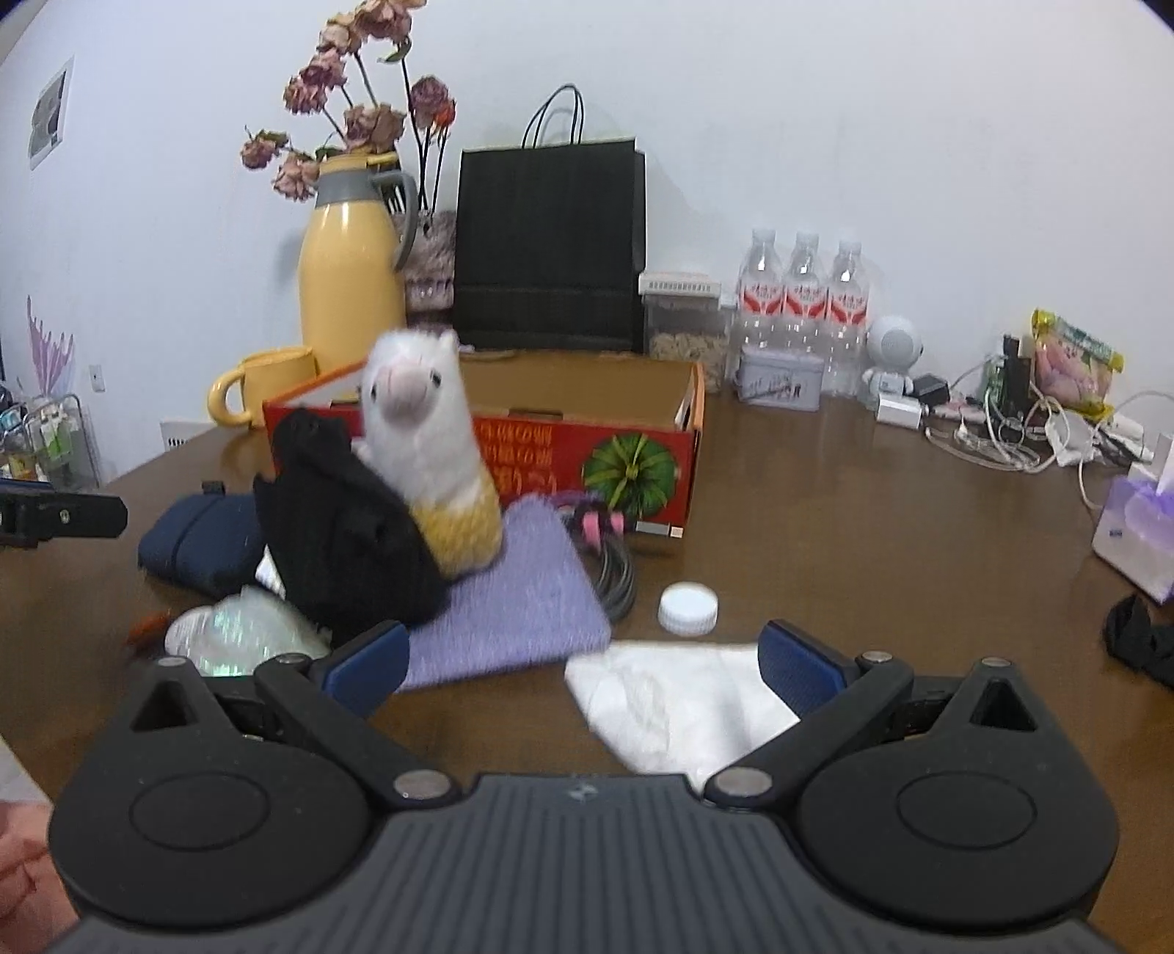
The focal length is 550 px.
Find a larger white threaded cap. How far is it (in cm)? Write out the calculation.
Pixel: (687, 610)
Edge pixels: (658, 606), (718, 612)
Span in the image = sqrt((718 - 658)^2 + (612 - 606)^2) = 60 px
Real span: about 2.9 cm
Distance = focal length * real span / span in the image = 550 * 2.9 / 60 = 26.6 cm
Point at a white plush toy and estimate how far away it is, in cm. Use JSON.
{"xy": [422, 445], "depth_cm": 22.5}
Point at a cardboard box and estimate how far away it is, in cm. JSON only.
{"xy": [609, 425], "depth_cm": 32.3}
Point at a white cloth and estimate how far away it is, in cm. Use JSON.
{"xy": [670, 707], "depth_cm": 19.1}
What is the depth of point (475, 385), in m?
0.57
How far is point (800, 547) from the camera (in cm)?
33.3
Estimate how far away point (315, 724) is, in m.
0.07
